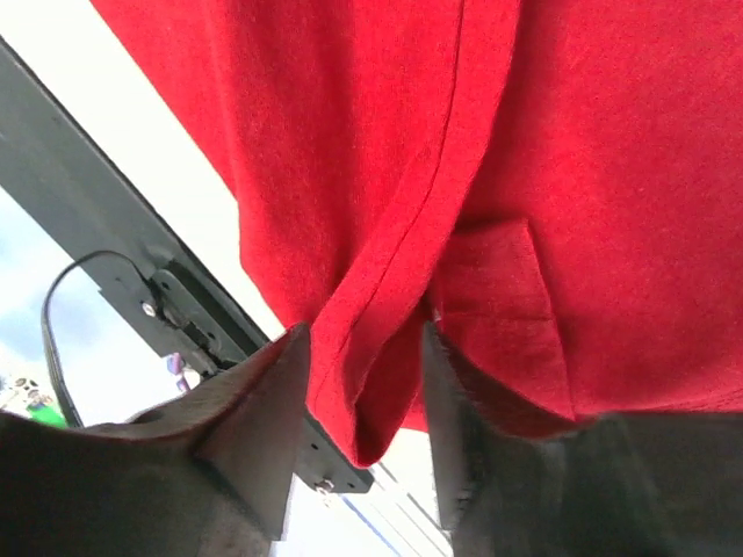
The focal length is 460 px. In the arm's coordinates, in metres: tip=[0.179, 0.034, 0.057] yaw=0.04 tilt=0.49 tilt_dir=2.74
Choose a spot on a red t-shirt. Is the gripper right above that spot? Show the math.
Red t-shirt: at (509, 171)
Spot straight below the gripper: (376, 316)
Offset right in the picture ≈ 0.030 m
Offset up in the picture ≈ 0.045 m
Picture right, in the arm's axes = (cos(yaw), sin(yaw)) = (cos(0.04), sin(0.04)) = (0.999, 0.040)
Picture up, in the arm's axes = (-sin(yaw), cos(yaw)) = (-0.040, 0.999)
Move = offset right · picture right + offset up · picture up = 0.030 · (0.999, 0.040) + 0.045 · (-0.040, 0.999) = (0.028, 0.046) m
Goal = tip + move = (0.179, 0.034) + (0.028, 0.046) = (0.207, 0.080) m
Distance to move = √(0.028² + 0.046²) = 0.054 m
Lined up (within 0.02 m)? 0.054 ≥ 0.02, so no
